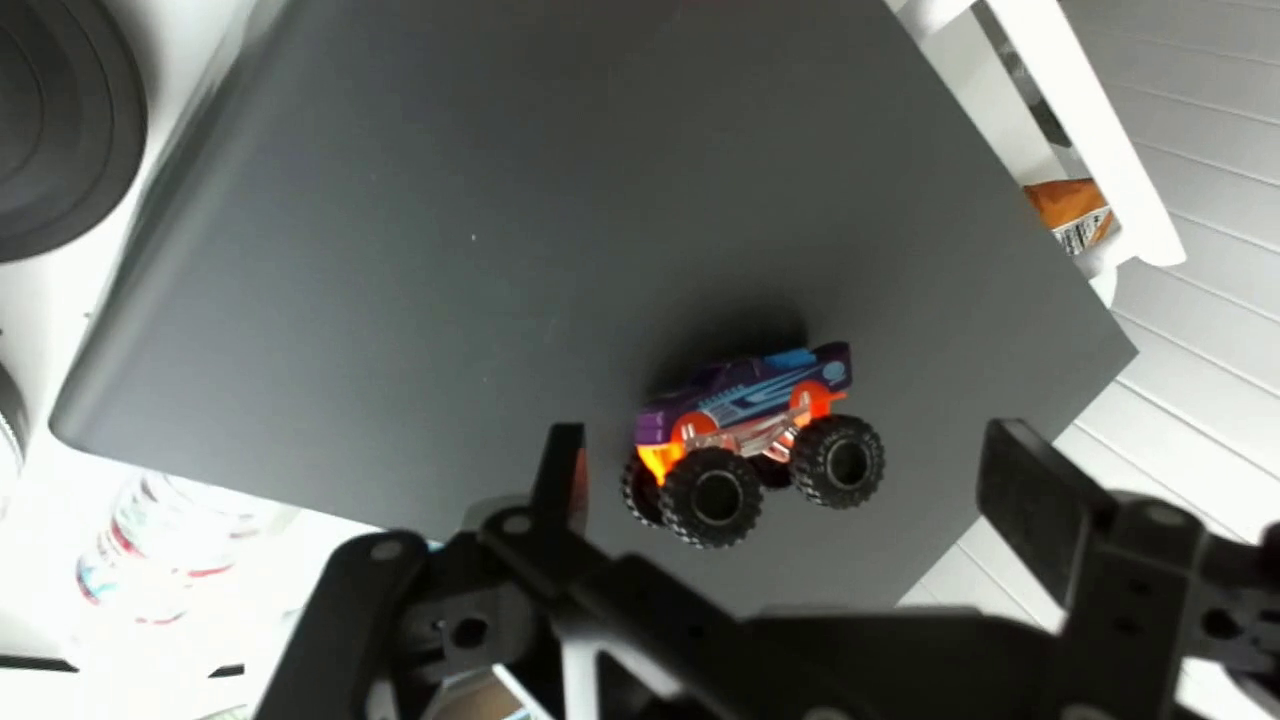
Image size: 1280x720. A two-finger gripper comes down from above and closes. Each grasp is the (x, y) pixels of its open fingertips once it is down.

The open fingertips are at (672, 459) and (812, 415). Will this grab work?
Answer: No

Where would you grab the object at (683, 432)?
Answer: [[614, 481], [862, 396]]

